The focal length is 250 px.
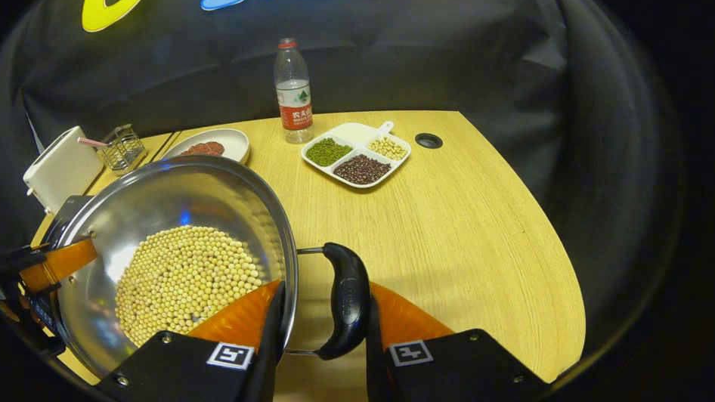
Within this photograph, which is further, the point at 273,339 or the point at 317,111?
the point at 317,111

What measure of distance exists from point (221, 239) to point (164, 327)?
0.372 feet

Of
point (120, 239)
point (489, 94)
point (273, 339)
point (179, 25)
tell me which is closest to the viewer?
point (273, 339)

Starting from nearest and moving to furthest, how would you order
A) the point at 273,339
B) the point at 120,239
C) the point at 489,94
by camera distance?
the point at 273,339
the point at 120,239
the point at 489,94

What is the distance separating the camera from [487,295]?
0.756 ft

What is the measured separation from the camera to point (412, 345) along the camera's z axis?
0.234 ft

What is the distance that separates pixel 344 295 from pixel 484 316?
20.3 cm

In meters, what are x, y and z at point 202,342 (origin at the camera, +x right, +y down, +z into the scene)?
(-0.052, 0.061, 0.059)

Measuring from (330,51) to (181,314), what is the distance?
549 mm

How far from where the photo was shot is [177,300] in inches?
5.86

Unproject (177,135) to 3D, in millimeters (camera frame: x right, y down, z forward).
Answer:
(-452, -185, 465)

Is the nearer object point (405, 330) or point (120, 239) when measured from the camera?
point (405, 330)

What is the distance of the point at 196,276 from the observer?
168mm

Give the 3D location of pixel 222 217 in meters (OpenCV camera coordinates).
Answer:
(-0.125, 0.019, 0.200)

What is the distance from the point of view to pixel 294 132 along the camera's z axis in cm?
41.8

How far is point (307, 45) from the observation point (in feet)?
1.30

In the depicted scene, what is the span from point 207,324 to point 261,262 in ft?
0.32

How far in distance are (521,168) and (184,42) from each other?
3.044 ft

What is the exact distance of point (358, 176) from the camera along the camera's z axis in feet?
1.15

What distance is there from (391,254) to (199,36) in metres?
0.61

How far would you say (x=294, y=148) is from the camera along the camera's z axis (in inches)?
16.80

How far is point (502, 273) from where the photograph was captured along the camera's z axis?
249 millimetres
